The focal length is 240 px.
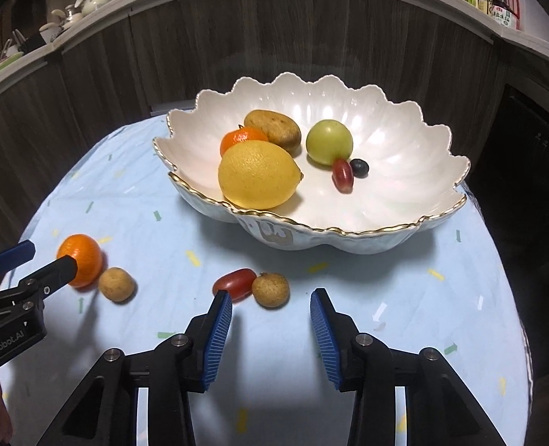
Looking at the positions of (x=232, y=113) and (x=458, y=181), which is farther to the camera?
(x=232, y=113)

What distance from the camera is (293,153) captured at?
24.8cm

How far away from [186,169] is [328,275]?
13.6 centimetres

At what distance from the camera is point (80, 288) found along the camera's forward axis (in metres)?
0.14

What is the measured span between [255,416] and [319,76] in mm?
600

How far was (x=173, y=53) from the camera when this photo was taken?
0.45 metres

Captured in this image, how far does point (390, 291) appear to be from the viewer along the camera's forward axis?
0.15 meters

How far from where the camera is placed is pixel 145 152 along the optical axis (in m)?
0.28

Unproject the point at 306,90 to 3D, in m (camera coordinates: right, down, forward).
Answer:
(0.045, -0.181, 0.284)

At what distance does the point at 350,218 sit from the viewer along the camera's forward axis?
0.18 m

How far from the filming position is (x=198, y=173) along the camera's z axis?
193mm

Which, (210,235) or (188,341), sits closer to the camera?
(188,341)

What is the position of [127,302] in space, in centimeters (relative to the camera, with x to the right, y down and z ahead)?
(-10.8, 5.7, 14.2)

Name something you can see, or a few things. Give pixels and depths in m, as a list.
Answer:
- desk [152, 237]: 0.182 m
- red grape tomato [235, 282]: 0.144 m
- white scalloped bowl [343, 214]: 0.188 m

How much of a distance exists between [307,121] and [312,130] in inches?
3.30

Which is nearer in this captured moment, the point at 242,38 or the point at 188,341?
the point at 188,341

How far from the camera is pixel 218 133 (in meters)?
0.25

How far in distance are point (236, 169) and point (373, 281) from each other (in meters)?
0.12
